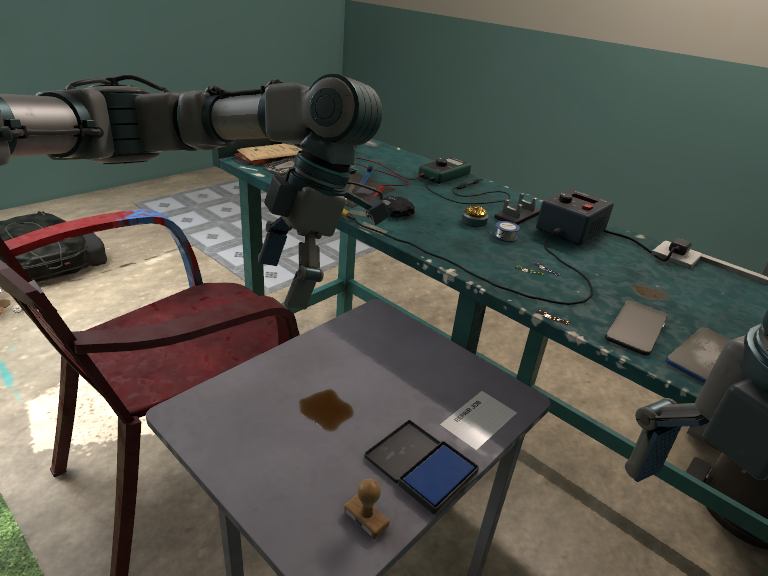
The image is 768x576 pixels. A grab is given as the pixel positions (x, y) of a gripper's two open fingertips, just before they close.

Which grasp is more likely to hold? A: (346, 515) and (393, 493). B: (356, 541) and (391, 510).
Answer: A

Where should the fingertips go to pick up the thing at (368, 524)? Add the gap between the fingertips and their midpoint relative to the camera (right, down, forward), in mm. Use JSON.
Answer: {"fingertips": [[345, 498], [386, 491]], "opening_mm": 58, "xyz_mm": [-24, 281, 726]}

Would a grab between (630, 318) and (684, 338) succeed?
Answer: No

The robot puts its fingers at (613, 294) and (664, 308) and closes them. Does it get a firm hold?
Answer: No

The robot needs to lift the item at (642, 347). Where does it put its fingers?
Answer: [[610, 317], [664, 338]]

